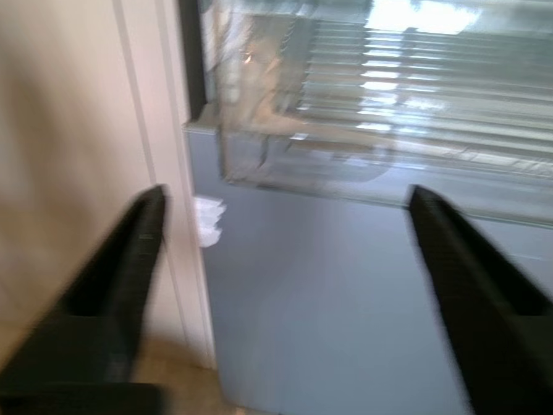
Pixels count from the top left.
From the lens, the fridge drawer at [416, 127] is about 17 in away.
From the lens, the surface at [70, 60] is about 19 in away.
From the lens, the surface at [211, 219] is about 20 in away.
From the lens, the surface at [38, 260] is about 31 in away.
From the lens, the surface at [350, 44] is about 16 in away.
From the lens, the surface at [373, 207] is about 18 in away.
